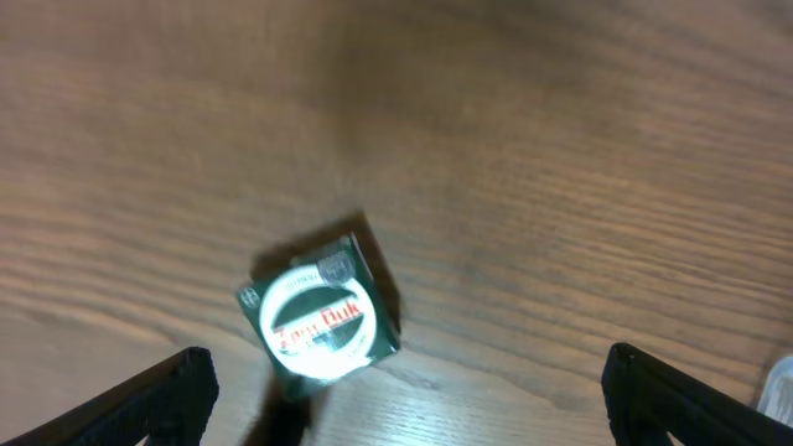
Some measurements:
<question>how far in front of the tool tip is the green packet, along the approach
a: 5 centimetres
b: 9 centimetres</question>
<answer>b</answer>
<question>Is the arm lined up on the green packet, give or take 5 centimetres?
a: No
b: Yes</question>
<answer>a</answer>
